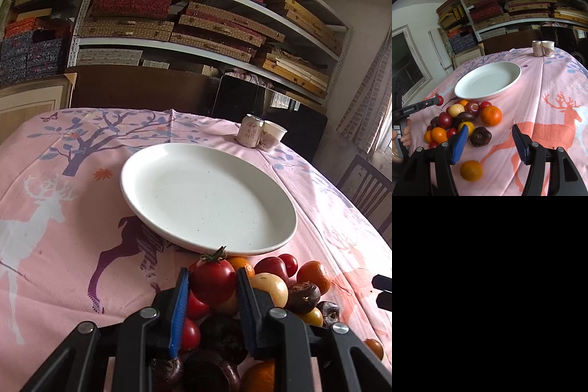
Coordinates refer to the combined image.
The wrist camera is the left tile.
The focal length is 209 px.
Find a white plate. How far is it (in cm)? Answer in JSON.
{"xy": [161, 159], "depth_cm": 32.6}
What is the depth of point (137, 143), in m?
0.402
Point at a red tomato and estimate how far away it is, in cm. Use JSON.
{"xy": [212, 280], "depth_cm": 12.0}
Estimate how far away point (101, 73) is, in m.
0.827
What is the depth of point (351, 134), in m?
1.216
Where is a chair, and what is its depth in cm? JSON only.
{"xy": [371, 196], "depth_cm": 79.3}
